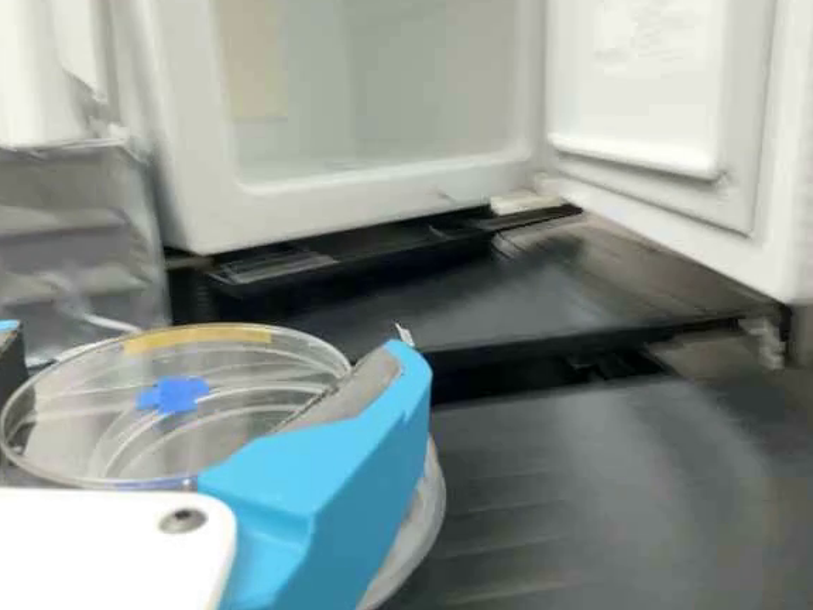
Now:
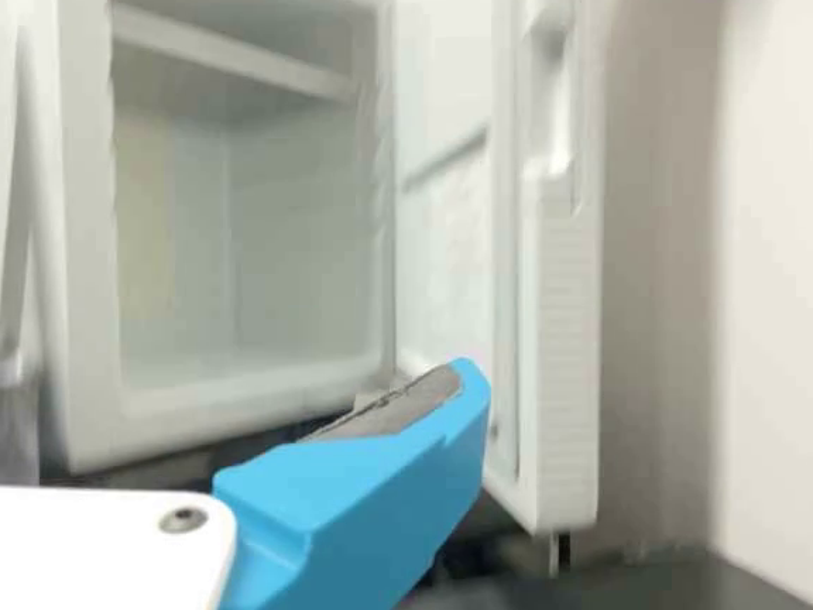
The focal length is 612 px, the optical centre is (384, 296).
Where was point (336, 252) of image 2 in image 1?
[469, 19]
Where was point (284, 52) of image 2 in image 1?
out of view
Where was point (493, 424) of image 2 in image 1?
[714, 177]
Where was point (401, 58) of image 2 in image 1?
out of view
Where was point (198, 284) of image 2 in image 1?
[311, 83]
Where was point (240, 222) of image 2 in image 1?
[352, 3]
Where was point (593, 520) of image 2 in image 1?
out of view
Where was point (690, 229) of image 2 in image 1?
out of view
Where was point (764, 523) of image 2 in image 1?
out of view
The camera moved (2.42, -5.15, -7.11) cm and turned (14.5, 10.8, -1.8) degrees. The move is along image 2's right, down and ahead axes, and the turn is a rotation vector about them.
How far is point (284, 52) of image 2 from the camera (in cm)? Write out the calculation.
Same point in image 1: out of view, so can't triangulate
Estimated depth ≈ 63.7 cm
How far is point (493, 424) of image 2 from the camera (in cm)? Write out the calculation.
Same point in image 1: (714, 177)
Lens distortion: small
Without the rotation = (714, 177) rotated by (-14.5, -10.8, 1.8) degrees = (574, 345)
Shift in x = 574 - 493 = 81 px
Pixels from centre = 574 - 384 = 190 px
Depth = (focal length × move right - pixels from centre × move ahead) / shift = (612 × 2.42 - 190 × (-7.11)) / 81 = (1481.04 - (-1350.9)) / 81 = 2831.94 / 81 = 35.0 cm
